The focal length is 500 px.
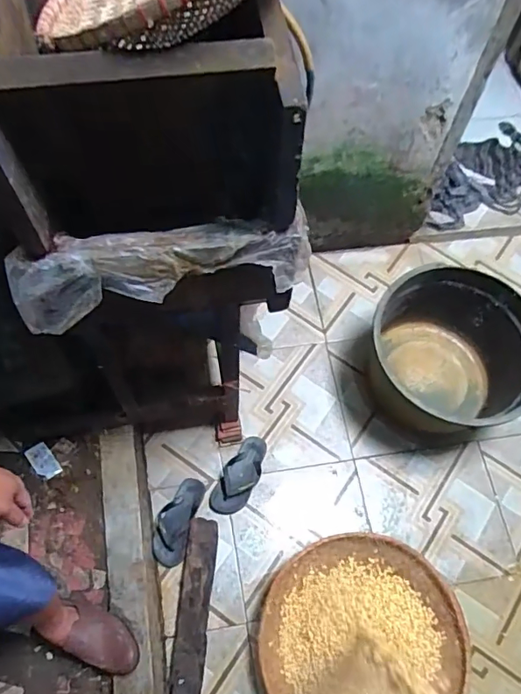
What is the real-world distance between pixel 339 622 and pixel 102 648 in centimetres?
59.6

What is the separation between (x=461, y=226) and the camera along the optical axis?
6.178 ft

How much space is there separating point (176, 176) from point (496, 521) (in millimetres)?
1326

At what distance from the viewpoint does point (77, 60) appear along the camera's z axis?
537 millimetres

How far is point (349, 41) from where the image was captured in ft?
4.02

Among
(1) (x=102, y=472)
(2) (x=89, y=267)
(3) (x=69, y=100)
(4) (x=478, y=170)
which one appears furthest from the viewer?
(4) (x=478, y=170)

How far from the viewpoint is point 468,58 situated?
1290mm

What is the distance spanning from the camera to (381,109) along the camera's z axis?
1380mm

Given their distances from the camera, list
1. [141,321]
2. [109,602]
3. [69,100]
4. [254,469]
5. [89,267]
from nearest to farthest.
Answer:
[69,100] < [89,267] < [141,321] < [109,602] < [254,469]

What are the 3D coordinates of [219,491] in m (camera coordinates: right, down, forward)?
(-0.120, 0.428, 1.390)

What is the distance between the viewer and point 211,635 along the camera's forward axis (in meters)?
1.21

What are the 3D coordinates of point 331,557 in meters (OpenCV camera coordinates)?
(0.197, 0.597, 1.323)

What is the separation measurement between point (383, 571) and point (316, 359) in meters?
0.68

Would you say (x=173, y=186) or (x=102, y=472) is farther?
(x=102, y=472)

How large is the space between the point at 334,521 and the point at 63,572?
0.75 metres

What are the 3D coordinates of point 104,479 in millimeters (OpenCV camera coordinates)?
(-412, 358, 1265)

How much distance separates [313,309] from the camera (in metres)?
1.71

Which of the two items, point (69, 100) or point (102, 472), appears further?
point (102, 472)

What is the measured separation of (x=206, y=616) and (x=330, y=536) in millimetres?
405

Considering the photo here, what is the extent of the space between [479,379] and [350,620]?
0.88m

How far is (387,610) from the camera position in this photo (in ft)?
4.12

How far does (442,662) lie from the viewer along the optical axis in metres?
1.21

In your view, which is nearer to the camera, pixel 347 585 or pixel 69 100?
pixel 69 100
